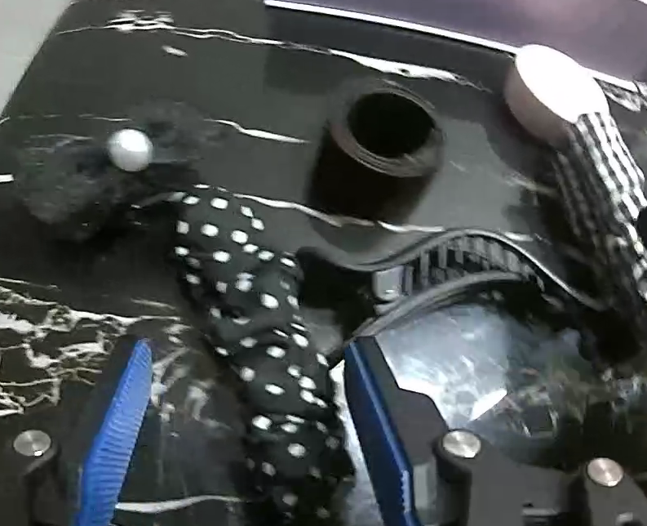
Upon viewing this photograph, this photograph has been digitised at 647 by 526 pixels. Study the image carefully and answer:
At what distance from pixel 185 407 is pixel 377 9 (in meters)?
0.195

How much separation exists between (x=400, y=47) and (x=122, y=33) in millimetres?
129

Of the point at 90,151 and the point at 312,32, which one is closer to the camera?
the point at 90,151

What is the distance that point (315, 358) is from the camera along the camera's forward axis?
4.87 inches

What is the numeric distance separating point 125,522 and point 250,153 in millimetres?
128

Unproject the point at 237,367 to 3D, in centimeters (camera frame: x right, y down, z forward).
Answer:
(-2.2, 2.7, 12.7)

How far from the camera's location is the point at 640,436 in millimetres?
153

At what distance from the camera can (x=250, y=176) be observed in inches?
6.73

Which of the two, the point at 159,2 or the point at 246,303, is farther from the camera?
the point at 159,2

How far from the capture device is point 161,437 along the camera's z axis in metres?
0.127

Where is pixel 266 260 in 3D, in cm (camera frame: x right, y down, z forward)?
(-1.4, -0.1, 12.6)

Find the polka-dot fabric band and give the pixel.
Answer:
(265,333)

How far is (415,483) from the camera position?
0.237 ft

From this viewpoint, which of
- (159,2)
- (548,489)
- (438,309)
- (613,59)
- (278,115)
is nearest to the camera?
(548,489)

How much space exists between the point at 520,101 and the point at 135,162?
6.50 inches

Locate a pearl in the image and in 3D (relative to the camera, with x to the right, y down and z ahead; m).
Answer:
(130, 149), at (-0.050, -0.029, 0.122)

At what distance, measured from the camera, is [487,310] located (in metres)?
0.164

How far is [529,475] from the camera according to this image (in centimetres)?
7.3

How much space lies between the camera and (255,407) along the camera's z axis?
12.1cm
